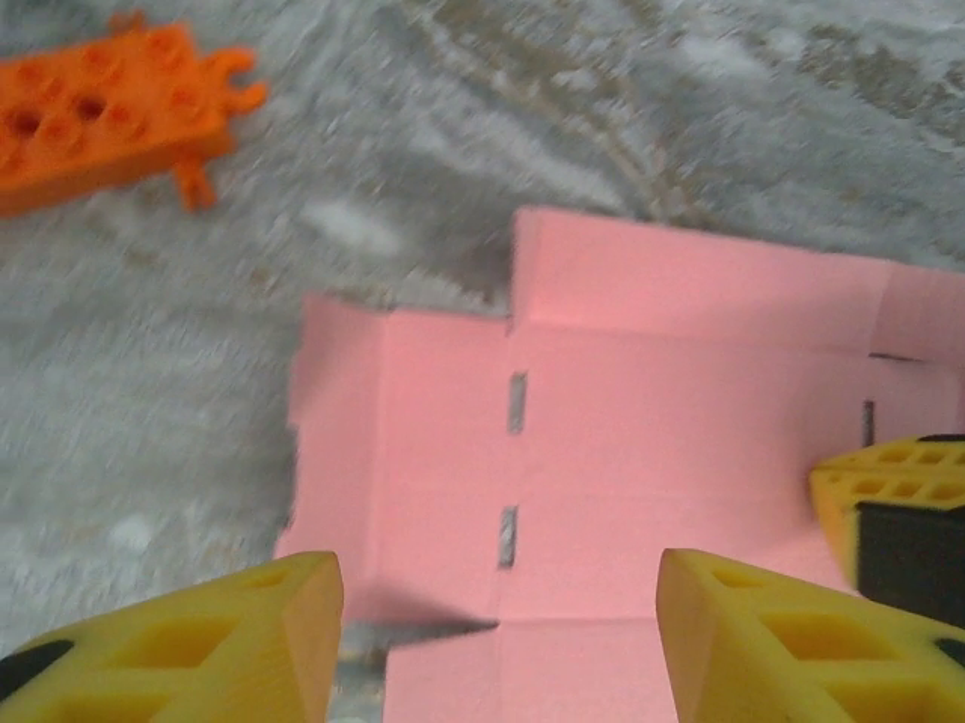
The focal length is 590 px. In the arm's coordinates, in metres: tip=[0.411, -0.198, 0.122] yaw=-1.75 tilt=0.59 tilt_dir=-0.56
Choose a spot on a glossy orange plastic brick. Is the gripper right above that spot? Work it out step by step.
Glossy orange plastic brick: at (128, 106)
Going straight down, the gripper lands at: (420, 500)
Error right in the image ≈ -0.083 m
Error up in the image ≈ 0.111 m
Image right, in the arm's axes = (cos(yaw), sin(yaw)) = (cos(-1.75), sin(-1.75)) = (-0.178, -0.984)
Image up, in the arm's axes = (-sin(yaw), cos(yaw)) = (0.984, -0.178)
Move = error right × image right + error up × image up = -0.083 × (-0.178, -0.984) + 0.111 × (0.984, -0.178) = (0.124, 0.062) m
Target = tip + move = (0.411, -0.198) + (0.124, 0.062) = (0.535, -0.136) m
Distance to move = √(0.124² + 0.062²) = 0.139 m
Lined up (within 0.02 m)? 0.139 ≥ 0.02, so no
